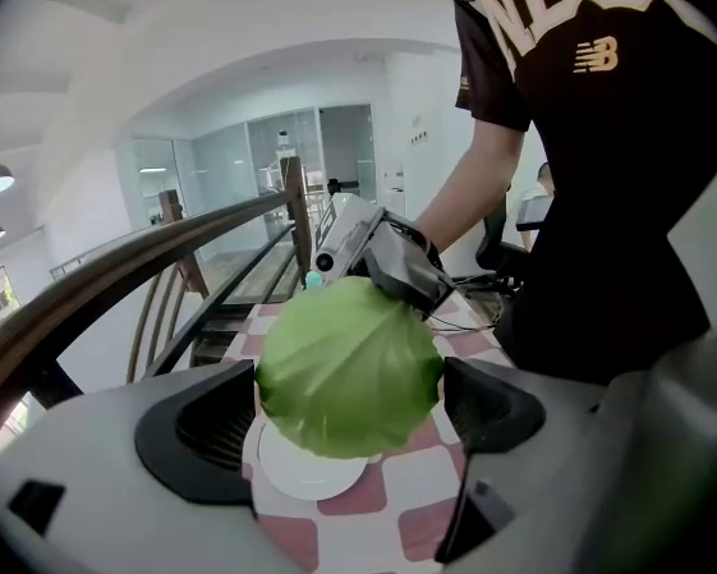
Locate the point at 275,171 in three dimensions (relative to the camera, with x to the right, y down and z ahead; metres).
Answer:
(-1.586, -2.181, 3.119)

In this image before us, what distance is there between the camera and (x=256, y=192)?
10.766ft

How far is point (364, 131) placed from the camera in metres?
2.885

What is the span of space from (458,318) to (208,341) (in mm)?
2434

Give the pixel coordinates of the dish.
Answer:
(308,473)

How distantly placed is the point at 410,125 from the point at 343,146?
163.9 cm

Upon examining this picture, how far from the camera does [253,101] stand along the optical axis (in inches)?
87.27

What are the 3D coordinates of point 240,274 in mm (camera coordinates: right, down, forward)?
(-459, -44, 682)

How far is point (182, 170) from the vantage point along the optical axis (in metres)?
2.561

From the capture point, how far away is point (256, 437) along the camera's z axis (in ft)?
0.794

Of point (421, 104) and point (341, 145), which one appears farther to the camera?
point (341, 145)

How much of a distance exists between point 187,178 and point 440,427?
4957 mm

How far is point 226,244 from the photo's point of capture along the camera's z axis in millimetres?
3617

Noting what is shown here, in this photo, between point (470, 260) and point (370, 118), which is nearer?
point (470, 260)

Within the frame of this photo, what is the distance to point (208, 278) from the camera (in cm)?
286.4

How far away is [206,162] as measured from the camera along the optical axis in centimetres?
280.9

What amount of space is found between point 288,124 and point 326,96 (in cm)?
85.5

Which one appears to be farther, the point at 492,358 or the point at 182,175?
the point at 182,175
